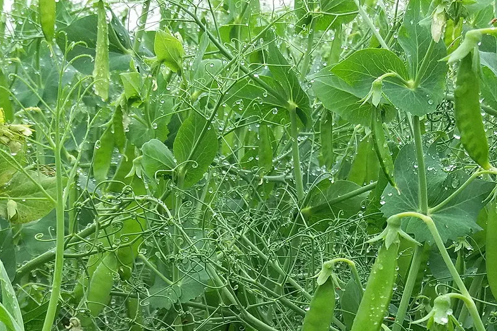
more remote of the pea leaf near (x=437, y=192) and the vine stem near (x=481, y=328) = The pea leaf
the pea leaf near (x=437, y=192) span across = 3 cm
